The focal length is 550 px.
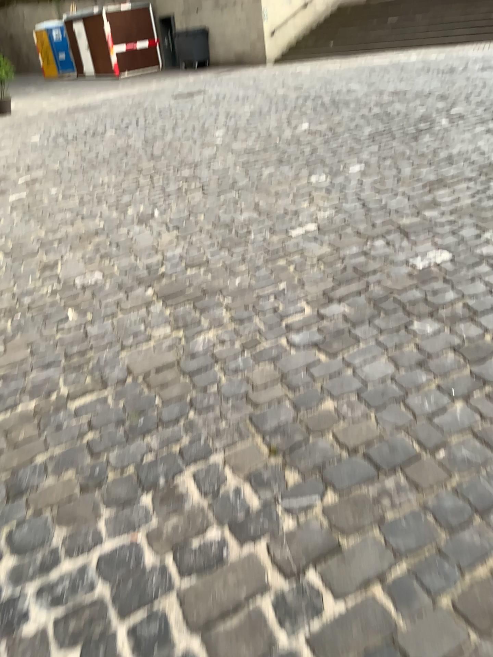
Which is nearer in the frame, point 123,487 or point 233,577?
point 233,577

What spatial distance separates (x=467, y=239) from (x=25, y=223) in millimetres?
3524

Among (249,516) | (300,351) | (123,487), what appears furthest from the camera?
(300,351)

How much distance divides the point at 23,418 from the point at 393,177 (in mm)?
3322

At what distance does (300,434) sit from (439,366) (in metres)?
0.64

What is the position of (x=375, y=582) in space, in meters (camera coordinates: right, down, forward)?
(0.33, 0.67, 1.43)

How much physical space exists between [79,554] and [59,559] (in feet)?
0.21

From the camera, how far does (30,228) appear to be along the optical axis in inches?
178

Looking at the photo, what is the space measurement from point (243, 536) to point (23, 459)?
96 cm

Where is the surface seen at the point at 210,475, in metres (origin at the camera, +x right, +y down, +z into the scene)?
(-0.13, 0.50, 1.86)

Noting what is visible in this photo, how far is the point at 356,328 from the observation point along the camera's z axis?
2480 millimetres

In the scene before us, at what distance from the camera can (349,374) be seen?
7.25 ft

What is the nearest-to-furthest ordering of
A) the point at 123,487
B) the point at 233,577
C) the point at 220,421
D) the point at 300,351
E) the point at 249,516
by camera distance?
the point at 233,577
the point at 249,516
the point at 123,487
the point at 220,421
the point at 300,351

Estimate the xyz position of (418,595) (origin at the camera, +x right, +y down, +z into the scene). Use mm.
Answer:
(432, 679, 1385)

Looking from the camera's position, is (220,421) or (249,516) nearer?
(249,516)

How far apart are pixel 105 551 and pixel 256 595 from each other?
1.67 feet

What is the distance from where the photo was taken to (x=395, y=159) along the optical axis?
4.77m

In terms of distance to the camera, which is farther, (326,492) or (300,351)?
(300,351)

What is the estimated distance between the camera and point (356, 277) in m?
2.92

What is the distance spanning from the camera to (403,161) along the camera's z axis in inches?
184

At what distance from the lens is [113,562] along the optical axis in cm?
164

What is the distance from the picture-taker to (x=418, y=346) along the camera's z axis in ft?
7.51

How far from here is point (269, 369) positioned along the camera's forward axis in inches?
91.5
